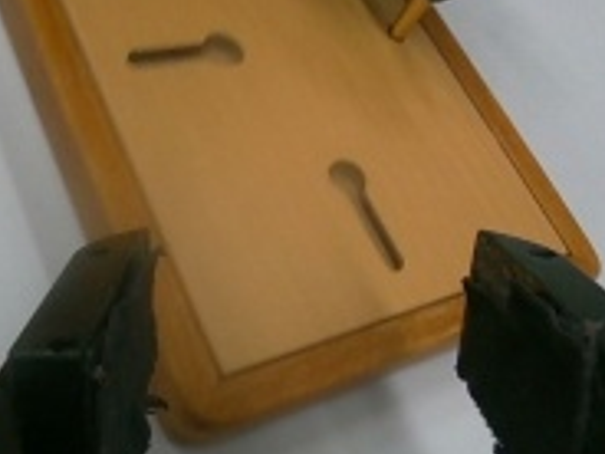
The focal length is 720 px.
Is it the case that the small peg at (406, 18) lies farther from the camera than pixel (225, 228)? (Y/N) Y.
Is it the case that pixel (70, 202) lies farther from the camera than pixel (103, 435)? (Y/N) Y.
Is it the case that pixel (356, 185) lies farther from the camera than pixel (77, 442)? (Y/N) Y.
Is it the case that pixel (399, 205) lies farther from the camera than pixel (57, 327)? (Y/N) Y.
